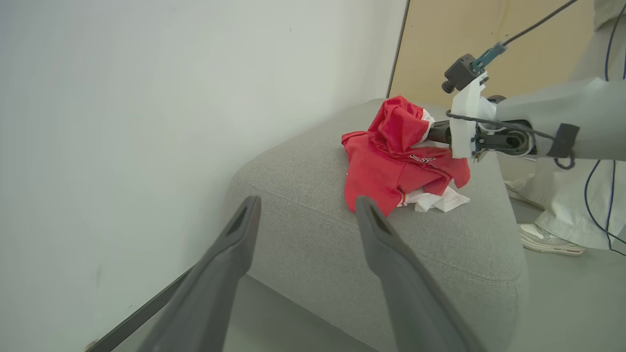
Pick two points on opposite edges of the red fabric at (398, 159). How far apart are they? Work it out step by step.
Actual span ≈ 13.3 cm
Edge pixels: (379, 110), (410, 191)
Span in the image = √((410 - 379)² + (191 - 110)²) = 87 px
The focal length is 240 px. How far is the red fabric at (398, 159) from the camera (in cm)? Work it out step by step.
Depth = focal length × actual span / span in the image = 240 × 13.3 / 87 = 36.7 cm
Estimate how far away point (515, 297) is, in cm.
29.6
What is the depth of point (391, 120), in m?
0.353
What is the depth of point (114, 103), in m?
0.343
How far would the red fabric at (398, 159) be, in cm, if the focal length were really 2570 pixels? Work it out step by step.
Depth = focal length × actual span / span in the image = 2570 × 13.3 / 87 = 392.9 cm
